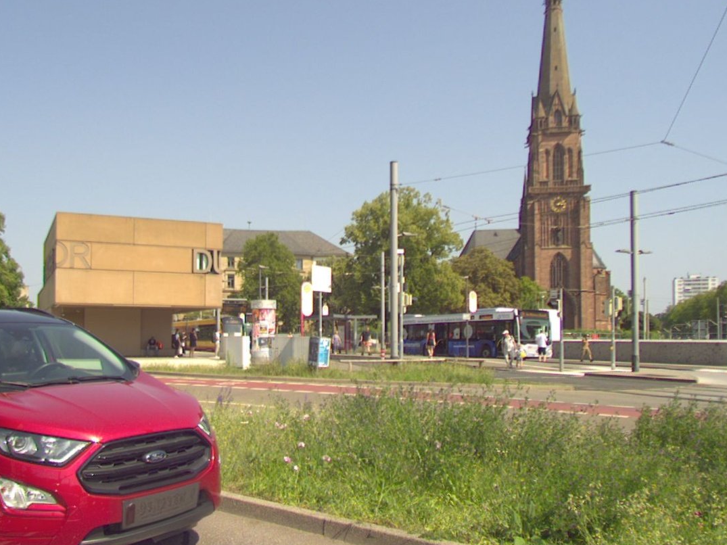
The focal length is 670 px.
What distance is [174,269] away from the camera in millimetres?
36298

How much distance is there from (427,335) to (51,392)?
45433 mm

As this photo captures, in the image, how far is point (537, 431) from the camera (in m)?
6.71

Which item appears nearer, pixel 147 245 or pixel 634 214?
pixel 634 214

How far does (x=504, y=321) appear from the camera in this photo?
39.4 m

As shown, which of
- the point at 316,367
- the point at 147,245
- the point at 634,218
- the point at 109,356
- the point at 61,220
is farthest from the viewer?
the point at 147,245

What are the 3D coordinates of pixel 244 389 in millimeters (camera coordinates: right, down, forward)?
(-3205, 3035, 17746)

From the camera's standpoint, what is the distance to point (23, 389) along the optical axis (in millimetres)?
3641

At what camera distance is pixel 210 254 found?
37.7m

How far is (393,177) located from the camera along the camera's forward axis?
23412mm

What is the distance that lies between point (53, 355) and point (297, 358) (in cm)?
1672

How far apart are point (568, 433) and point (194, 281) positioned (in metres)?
32.2

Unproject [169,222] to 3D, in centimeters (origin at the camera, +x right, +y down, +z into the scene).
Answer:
(-1073, -271, 3637)

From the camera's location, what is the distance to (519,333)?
3842cm

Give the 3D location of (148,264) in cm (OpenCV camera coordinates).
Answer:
(-1171, -46, 3560)

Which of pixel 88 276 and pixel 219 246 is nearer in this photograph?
pixel 88 276

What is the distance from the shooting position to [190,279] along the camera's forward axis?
36.7m

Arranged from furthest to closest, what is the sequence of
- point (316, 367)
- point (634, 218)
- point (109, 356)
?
point (634, 218)
point (316, 367)
point (109, 356)

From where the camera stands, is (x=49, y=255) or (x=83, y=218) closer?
(x=83, y=218)

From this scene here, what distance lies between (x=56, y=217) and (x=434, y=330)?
24.5m

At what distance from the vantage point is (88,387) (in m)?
3.94

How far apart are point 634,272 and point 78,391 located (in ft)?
91.8

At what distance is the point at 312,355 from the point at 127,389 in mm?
16640
